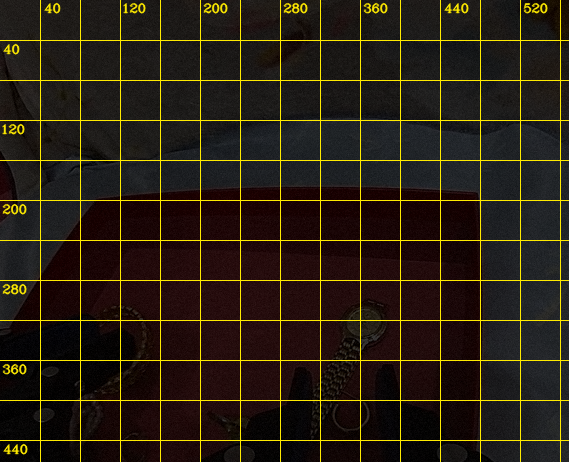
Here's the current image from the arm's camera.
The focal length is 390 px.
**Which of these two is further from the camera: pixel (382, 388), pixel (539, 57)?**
Pixel (539, 57)

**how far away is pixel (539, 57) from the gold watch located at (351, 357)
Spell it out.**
Two hundred twelve millimetres

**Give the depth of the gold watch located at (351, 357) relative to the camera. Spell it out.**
One hundred seventy-one millimetres

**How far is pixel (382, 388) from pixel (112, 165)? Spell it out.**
Four hundred forty millimetres

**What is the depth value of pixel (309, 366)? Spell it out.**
One hundred seventy-seven millimetres

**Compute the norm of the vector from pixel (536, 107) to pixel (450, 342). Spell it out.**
One hundred seventy-five millimetres

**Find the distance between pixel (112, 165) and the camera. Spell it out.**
Four hundred forty-nine millimetres

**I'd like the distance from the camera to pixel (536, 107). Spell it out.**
Two hundred nineteen millimetres

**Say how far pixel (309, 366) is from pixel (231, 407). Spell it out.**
Forty-two millimetres

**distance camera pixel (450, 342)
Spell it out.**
One hundred sixty-three millimetres

